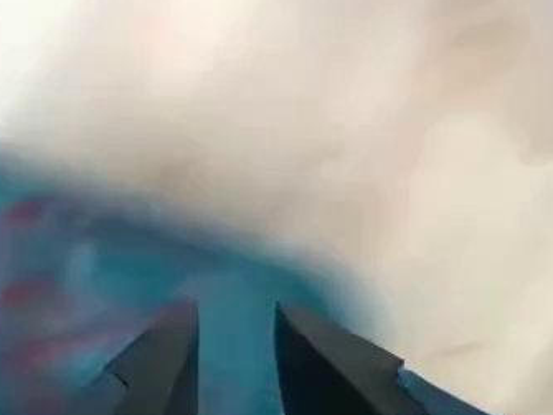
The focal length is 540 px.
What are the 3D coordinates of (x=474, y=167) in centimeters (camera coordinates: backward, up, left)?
(-22.3, 1.5, -7.5)

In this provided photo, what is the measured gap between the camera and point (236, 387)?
0.692 ft

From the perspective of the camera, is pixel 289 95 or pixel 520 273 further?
pixel 520 273

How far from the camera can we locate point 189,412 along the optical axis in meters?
0.079

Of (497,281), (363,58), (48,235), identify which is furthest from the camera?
(497,281)

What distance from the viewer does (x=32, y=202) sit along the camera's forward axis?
0.186 meters

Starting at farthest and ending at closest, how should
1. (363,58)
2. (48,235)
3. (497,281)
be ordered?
(497,281)
(363,58)
(48,235)

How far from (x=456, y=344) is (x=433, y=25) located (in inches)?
4.94

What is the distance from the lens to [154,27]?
0.623ft

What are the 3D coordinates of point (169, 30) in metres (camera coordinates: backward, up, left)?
(-0.191, 0.063, 0.039)

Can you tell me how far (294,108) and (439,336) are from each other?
110mm

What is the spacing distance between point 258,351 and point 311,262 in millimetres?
41

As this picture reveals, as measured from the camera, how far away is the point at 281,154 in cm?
20.5

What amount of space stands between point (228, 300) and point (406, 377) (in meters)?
0.137

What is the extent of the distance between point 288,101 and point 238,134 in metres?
0.022

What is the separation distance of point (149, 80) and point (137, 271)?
0.071 meters

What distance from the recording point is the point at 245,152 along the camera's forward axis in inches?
7.95

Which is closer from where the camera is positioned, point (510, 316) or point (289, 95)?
point (289, 95)

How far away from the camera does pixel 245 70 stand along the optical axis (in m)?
0.199

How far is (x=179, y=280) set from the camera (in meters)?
0.201

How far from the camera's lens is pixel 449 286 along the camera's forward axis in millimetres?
226

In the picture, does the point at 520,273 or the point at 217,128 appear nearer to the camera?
the point at 217,128

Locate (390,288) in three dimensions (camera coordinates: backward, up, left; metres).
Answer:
(-0.221, -0.032, -0.044)
